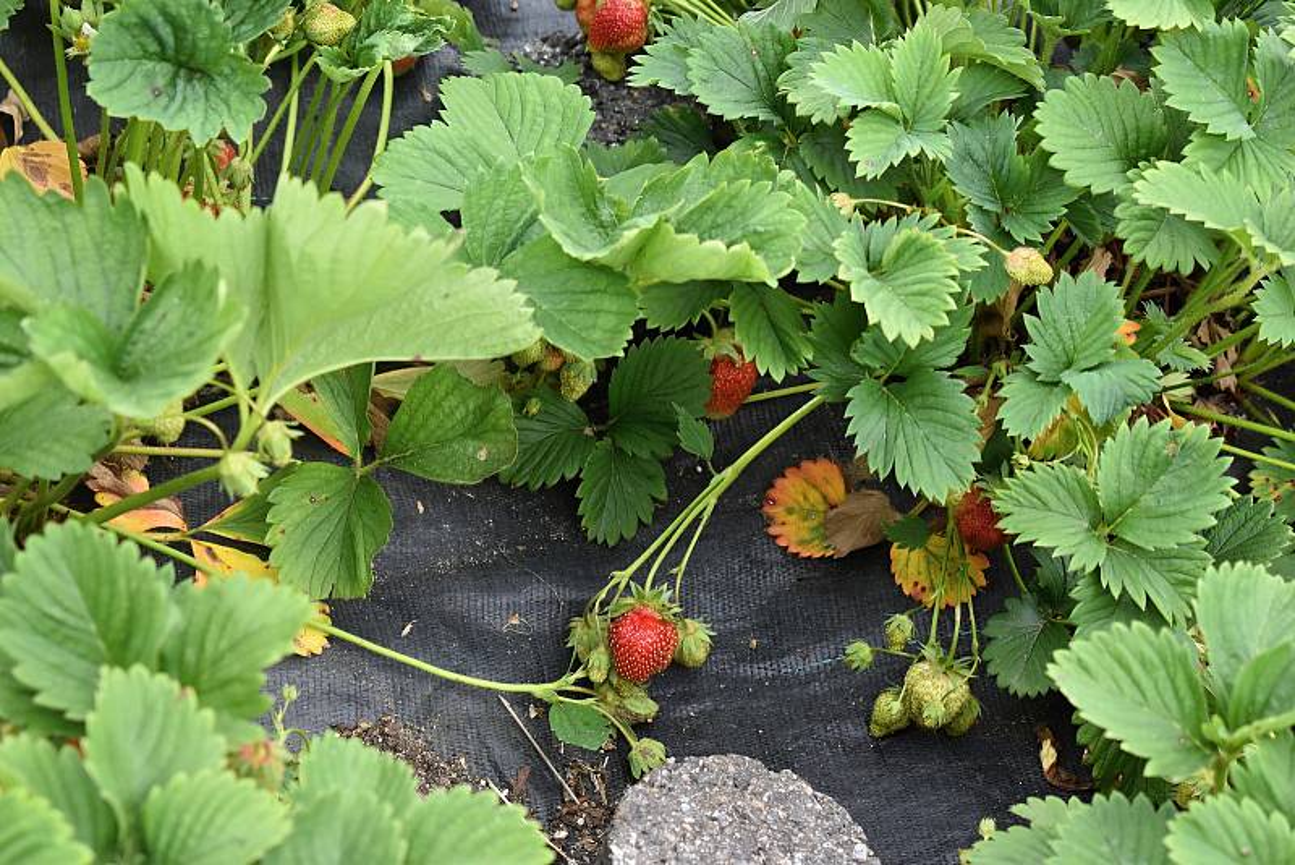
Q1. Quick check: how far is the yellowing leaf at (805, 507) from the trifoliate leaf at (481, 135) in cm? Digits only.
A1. 22.2

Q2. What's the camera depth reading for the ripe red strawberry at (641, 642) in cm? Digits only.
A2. 85.0

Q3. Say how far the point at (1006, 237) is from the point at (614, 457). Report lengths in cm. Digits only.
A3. 19.1

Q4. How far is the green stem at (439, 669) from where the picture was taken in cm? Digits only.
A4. 83.2

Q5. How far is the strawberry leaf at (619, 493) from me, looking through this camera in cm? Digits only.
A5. 89.6

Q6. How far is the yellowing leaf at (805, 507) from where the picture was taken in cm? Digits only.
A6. 92.6

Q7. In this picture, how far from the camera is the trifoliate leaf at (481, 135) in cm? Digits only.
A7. 83.6

